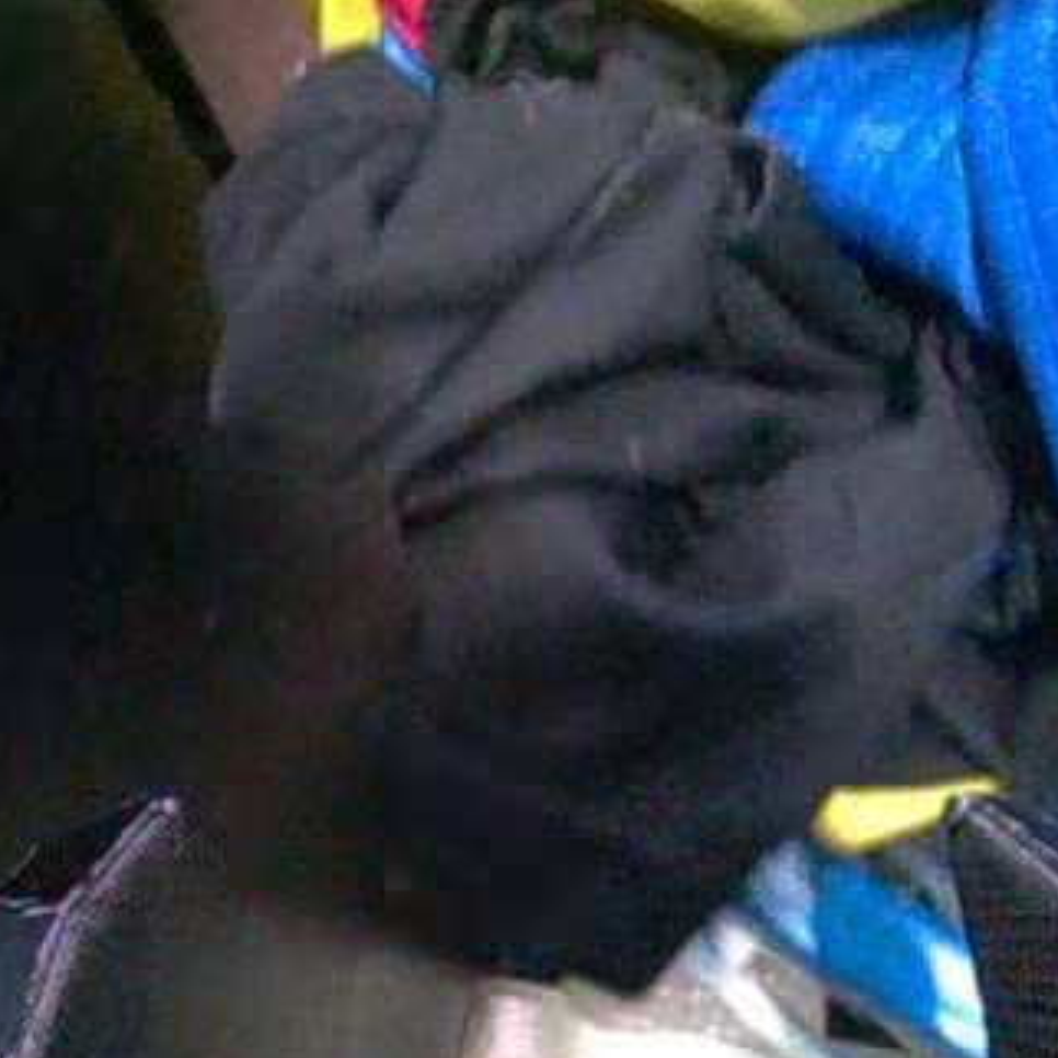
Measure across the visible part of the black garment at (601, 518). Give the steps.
True size ≈ 12.5 cm
Edge pixels: (249, 155), (851, 776)
Apparent size = √((851 - 249)² + (776 - 155)²) = 865 px
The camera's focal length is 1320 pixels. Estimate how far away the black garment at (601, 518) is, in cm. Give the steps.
Distance = focal length · true size / apparent size = 1320 · 12.5 / 865 = 19.1 cm
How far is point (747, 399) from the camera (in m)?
0.176
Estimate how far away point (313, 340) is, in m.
0.167
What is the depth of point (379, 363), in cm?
16.5
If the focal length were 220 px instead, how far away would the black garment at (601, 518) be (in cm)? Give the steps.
Distance = focal length · true size / apparent size = 220 · 12.5 / 865 = 3.2 cm
